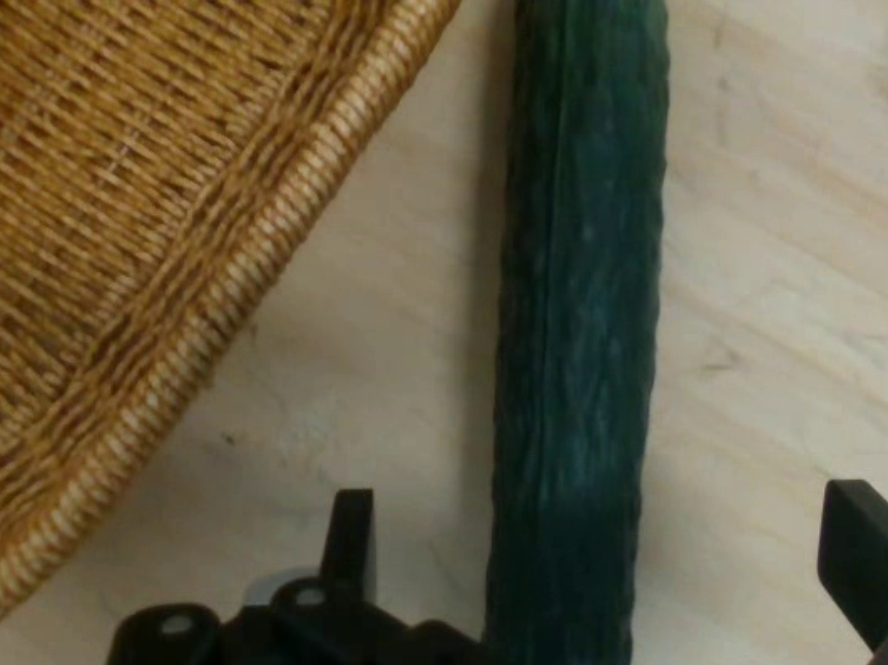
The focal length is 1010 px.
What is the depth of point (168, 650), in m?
0.123
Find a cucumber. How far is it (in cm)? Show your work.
Position in the image: (584, 216)
Opposite edges: (499, 333), (655, 340)
Span in pixels = sqrt((655 - 499)**2 + (340 - 333)**2) = 156 px
Real span ~ 3.8 cm
Depth = focal length * real span / span in pixels = 1010 * 3.8 / 156 = 24.6 cm
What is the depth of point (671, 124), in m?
0.277
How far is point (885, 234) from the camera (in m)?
0.273
